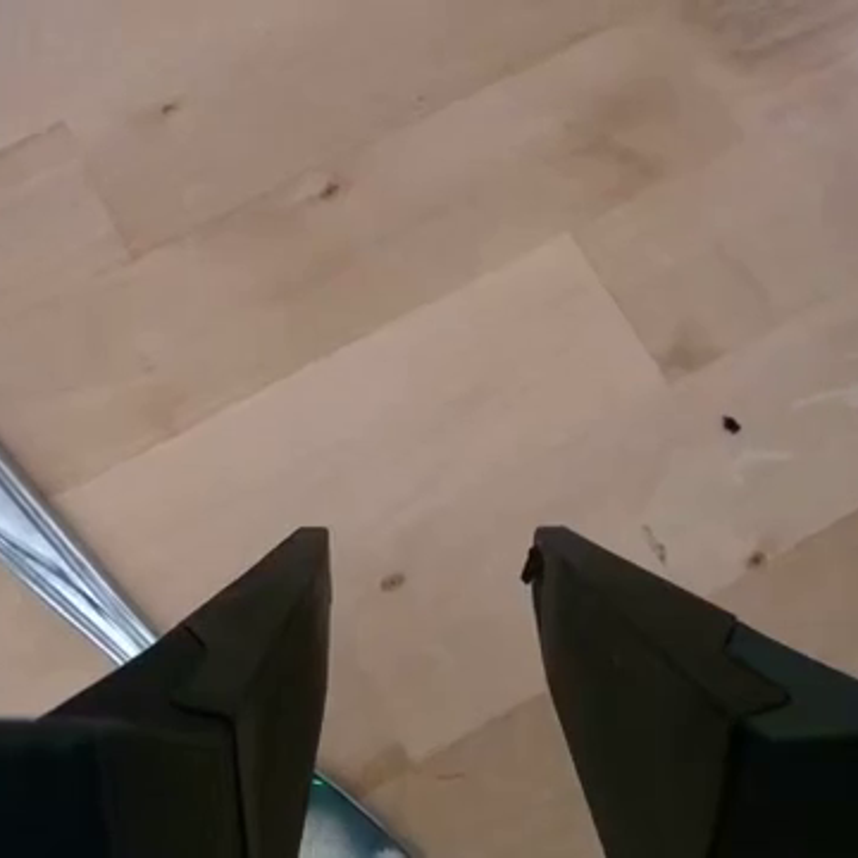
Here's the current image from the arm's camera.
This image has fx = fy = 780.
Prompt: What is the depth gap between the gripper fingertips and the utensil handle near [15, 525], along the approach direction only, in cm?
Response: 6.8 cm

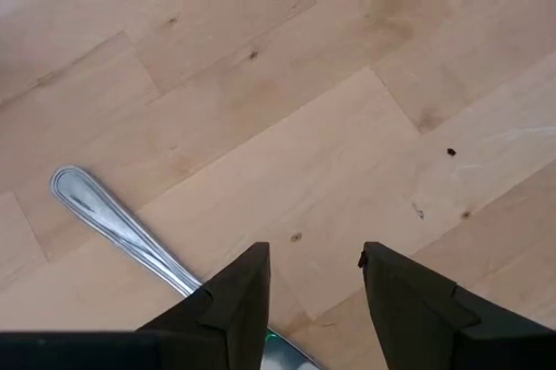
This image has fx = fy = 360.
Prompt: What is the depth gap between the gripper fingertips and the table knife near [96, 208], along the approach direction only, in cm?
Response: 7.1 cm

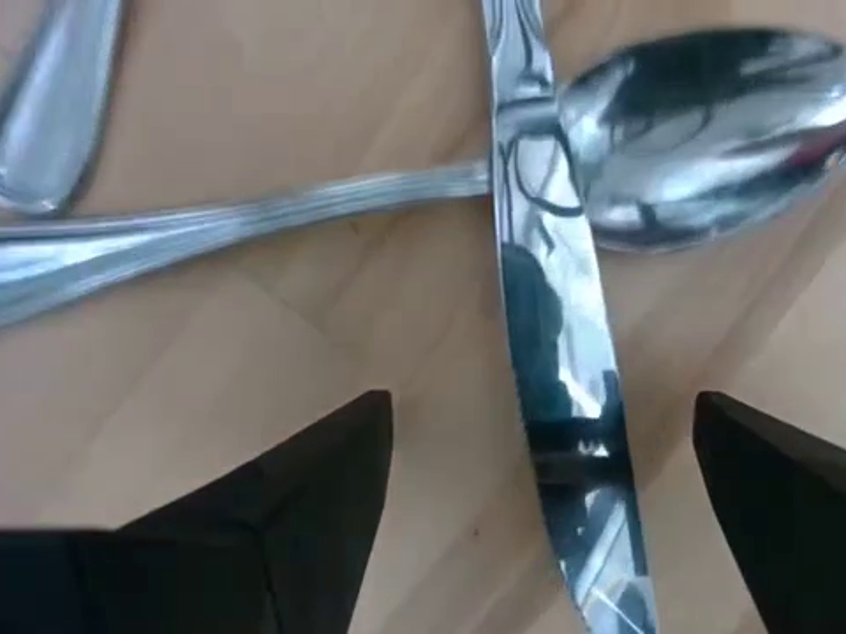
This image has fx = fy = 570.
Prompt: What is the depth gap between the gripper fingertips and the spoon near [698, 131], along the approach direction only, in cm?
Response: 0.7 cm

